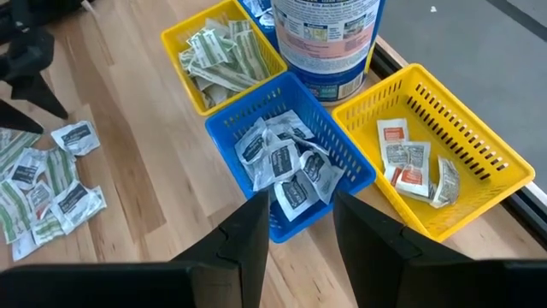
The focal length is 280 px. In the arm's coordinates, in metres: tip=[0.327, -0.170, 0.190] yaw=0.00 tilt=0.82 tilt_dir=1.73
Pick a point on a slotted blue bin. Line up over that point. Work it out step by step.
Slotted blue bin: at (284, 95)
Where the gripper would land: (319, 254)
Offset right in the picture ≈ -0.030 m
Offset up in the picture ≈ 0.174 m
Picture right, in the arm's axes = (cos(yaw), sin(yaw)) = (cos(0.00), sin(0.00)) = (1.000, 0.000)
Picture up, in the arm's axes = (-sin(yaw), cos(yaw)) = (0.000, 1.000)
Move = offset right × picture right + offset up × picture up = -0.030 × (1.000, 0.000) + 0.174 × (0.000, 1.000) = (-0.030, 0.174) m
Target = tip + move = (0.327, -0.170) + (-0.030, 0.174) = (0.297, 0.004) m
Length of the move = √((-0.030)² + 0.174²) = 0.177 m
Lined up to begin with (within 0.02 m)? 0.177 ≥ 0.02, so no
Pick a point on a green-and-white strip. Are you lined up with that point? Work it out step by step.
Green-and-white strip: at (61, 174)
Where the gripper would land: (319, 254)
Offset right in the picture ≈ -0.331 m
Offset up in the picture ≈ 0.100 m
Picture right, in the arm's axes = (cos(yaw), sin(yaw)) = (cos(0.00), sin(0.00)) = (1.000, 0.000)
Picture up, in the arm's axes = (-sin(yaw), cos(yaw)) = (0.000, 1.000)
Move = offset right × picture right + offset up × picture up = -0.331 × (1.000, 0.000) + 0.100 × (0.000, 1.000) = (-0.331, 0.100) m
Target = tip + move = (0.327, -0.170) + (-0.331, 0.100) = (-0.004, -0.070) m
Length of the move = √((-0.331)² + 0.100²) = 0.346 m
Lined up (within 0.02 m)? 0.346 ≥ 0.02, so no
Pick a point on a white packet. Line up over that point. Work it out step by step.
White packet: at (297, 196)
Where the gripper would land: (319, 254)
Offset right in the picture ≈ -0.019 m
Offset up in the picture ≈ 0.053 m
Picture right, in the arm's axes = (cos(yaw), sin(yaw)) = (cos(0.00), sin(0.00)) = (1.000, 0.000)
Picture up, in the arm's axes = (-sin(yaw), cos(yaw)) = (0.000, 1.000)
Move = offset right × picture right + offset up × picture up = -0.019 × (1.000, 0.000) + 0.053 × (0.000, 1.000) = (-0.019, 0.053) m
Target = tip + move = (0.327, -0.170) + (-0.019, 0.053) = (0.308, -0.117) m
Length of the move = √((-0.019)² + 0.053²) = 0.056 m
Lined up to begin with (within 0.02 m)? 0.056 ≥ 0.02, so no
